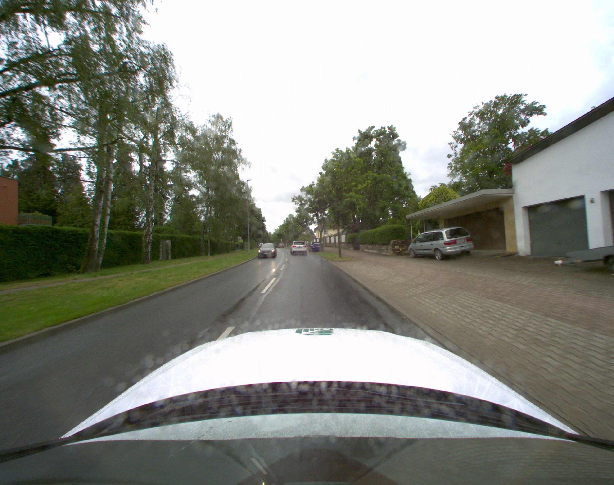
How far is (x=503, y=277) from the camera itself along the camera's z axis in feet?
22.2

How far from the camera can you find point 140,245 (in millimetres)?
19238

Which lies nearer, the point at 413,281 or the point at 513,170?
the point at 413,281

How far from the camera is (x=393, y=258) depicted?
15557 mm

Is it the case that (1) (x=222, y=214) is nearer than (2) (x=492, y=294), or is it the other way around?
(2) (x=492, y=294)

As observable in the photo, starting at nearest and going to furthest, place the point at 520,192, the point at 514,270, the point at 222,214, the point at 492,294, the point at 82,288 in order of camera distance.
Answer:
the point at 492,294
the point at 82,288
the point at 514,270
the point at 520,192
the point at 222,214

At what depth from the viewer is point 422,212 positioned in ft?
55.1

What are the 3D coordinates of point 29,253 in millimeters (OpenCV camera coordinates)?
(-14187, 589, 11585)

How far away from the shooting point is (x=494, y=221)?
12.5 metres

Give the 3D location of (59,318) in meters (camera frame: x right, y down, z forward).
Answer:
(-4.92, 1.49, 4.49)

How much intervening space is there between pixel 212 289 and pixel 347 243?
87.2ft

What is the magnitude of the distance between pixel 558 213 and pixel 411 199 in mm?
35877

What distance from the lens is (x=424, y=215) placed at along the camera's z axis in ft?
58.5

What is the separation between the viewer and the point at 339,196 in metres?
19.0

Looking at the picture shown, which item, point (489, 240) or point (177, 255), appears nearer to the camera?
point (489, 240)

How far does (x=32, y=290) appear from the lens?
263 inches

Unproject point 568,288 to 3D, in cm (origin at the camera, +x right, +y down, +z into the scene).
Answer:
(586, 106, 523)

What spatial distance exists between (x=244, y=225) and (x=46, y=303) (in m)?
45.5

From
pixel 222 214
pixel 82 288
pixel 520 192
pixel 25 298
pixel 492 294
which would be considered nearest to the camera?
pixel 492 294

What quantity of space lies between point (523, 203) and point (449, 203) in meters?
3.41

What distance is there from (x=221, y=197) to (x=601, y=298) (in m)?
29.4

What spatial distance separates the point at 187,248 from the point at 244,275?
20.2 m

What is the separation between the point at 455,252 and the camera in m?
12.4
